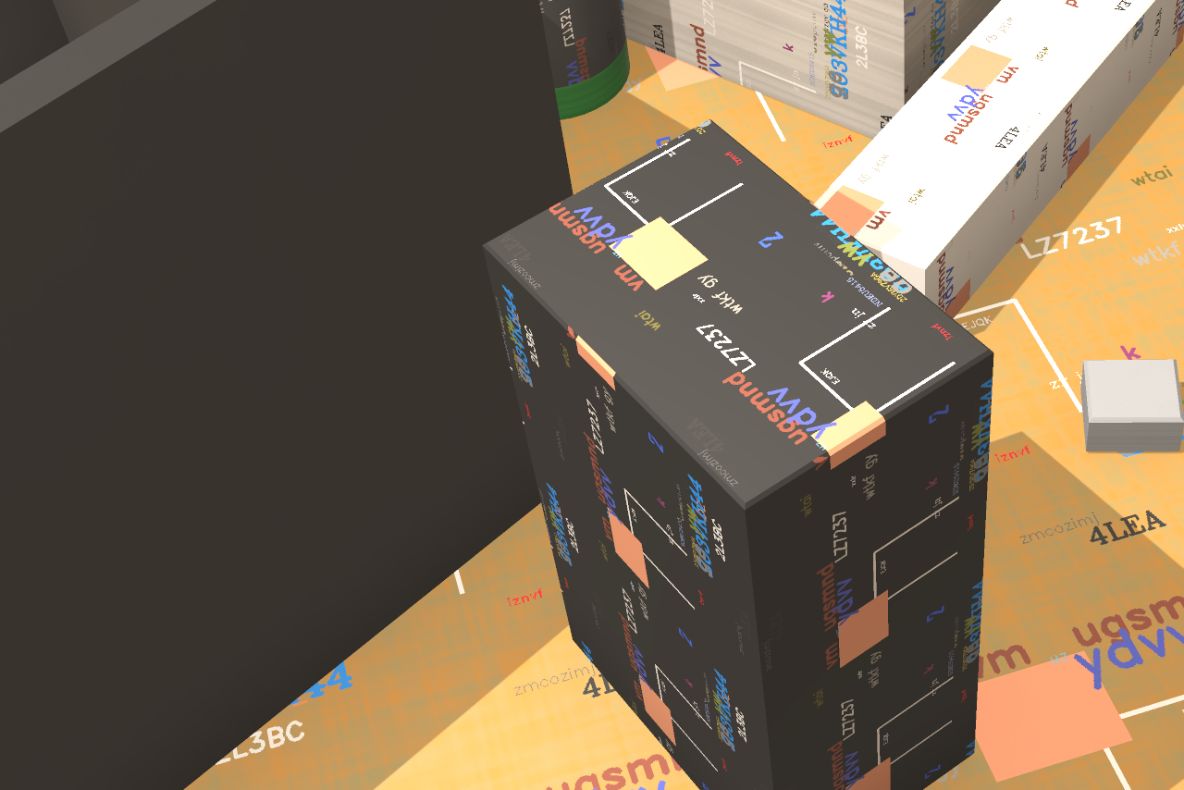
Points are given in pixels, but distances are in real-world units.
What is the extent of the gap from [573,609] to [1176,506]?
17.8 centimetres

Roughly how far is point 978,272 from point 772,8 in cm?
12.2

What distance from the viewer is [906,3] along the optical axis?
62.7 cm

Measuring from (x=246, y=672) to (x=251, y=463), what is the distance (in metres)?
0.07

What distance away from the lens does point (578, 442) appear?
451 millimetres

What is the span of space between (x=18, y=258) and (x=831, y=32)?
1.102ft

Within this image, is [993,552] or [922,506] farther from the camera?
[993,552]

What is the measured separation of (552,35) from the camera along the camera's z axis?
2.228ft

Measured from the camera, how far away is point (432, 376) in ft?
1.71

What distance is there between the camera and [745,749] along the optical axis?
0.46 m

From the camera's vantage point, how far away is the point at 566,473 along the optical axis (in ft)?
1.55

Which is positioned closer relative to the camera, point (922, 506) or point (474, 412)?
point (922, 506)

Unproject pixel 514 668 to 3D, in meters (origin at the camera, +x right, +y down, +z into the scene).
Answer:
(-0.022, 0.078, 0.552)

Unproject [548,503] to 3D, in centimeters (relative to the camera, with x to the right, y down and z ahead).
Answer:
(-1.1, 2.8, 50.1)

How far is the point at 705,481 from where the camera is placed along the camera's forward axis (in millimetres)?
390

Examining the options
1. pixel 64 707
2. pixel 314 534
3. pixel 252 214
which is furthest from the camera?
pixel 314 534

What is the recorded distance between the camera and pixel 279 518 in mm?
508
